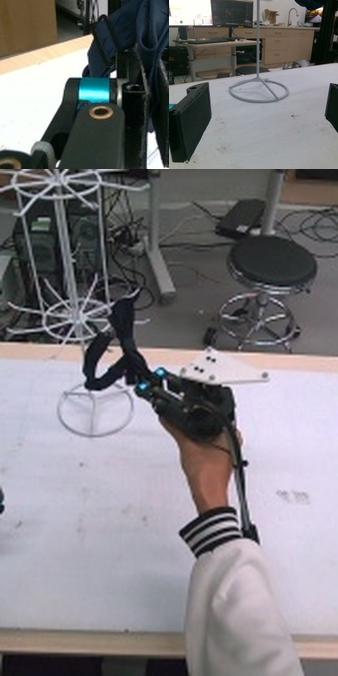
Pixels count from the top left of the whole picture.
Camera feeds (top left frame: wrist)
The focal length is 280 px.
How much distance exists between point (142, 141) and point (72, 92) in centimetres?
2.6

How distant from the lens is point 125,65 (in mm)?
105

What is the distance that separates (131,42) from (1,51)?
1981mm

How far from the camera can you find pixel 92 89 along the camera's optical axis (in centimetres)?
8.7

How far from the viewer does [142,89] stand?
84 mm

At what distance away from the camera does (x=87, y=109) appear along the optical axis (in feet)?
0.236

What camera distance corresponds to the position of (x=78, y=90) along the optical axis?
8.8 cm

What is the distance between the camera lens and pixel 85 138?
62 millimetres

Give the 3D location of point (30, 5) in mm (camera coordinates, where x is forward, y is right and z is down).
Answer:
(1931, -363, -538)

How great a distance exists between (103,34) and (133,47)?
0.083 ft

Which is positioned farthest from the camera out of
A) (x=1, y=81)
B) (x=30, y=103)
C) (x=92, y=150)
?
(x=1, y=81)

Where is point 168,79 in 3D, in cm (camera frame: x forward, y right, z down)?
(8.4, 2.6, -0.1)

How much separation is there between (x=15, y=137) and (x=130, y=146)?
0.326 meters

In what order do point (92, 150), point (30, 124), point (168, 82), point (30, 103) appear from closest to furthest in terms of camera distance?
point (92, 150) < point (168, 82) < point (30, 124) < point (30, 103)

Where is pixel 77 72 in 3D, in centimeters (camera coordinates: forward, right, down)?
(52.7, -1.2, -2.4)

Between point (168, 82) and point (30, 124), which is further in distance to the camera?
point (30, 124)

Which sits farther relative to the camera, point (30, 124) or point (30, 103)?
point (30, 103)

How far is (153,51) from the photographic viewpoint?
95mm

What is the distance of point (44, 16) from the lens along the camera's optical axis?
2016mm

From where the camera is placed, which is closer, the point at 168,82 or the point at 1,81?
the point at 168,82

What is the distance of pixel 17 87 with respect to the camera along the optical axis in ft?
1.610

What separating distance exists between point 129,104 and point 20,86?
1.401ft
